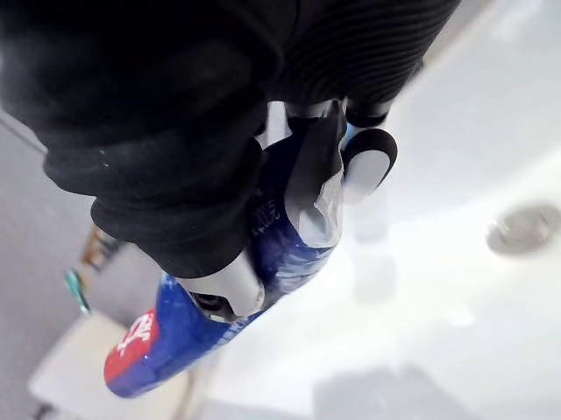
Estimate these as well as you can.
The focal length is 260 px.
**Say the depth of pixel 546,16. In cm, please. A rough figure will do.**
~19 centimeters

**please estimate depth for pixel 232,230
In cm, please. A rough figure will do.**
~7 centimeters

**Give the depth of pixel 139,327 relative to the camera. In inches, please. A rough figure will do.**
~5 inches

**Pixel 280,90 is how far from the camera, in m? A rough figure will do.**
~0.08 meters

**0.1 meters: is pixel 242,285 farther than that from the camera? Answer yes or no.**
no

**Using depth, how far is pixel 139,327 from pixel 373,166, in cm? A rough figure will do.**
~14 centimeters

